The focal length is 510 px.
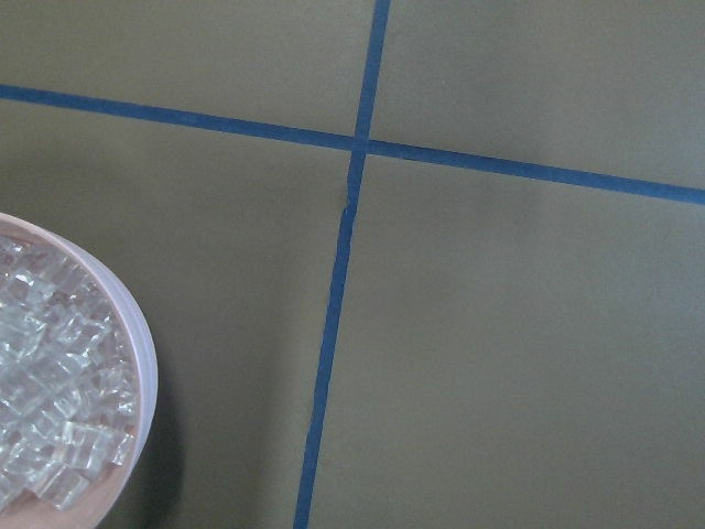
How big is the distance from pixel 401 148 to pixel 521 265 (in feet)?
0.387

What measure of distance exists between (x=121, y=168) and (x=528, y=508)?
14.82 inches

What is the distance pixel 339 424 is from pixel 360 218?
14.7 centimetres

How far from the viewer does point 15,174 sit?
360 millimetres

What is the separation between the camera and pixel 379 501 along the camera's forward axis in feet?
1.193

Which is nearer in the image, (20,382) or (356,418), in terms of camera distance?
(20,382)

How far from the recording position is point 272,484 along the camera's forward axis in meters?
0.364

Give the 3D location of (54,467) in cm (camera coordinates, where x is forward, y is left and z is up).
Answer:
(30.7, 18.1, -12.4)

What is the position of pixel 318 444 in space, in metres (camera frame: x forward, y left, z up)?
(0.363, 0.025, -0.130)

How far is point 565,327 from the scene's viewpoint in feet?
1.181

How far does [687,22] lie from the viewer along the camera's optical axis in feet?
1.161

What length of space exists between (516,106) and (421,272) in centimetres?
13.4

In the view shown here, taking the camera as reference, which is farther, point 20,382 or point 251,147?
point 251,147

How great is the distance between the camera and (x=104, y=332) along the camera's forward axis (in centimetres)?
30.9

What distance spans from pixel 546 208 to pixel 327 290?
16.4cm

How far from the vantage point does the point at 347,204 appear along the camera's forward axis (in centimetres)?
35.9

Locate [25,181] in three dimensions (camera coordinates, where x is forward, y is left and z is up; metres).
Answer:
(0.360, 0.232, 0.058)

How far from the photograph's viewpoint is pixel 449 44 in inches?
14.00

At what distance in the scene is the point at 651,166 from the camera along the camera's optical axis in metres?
0.357

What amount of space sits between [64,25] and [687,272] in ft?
1.550
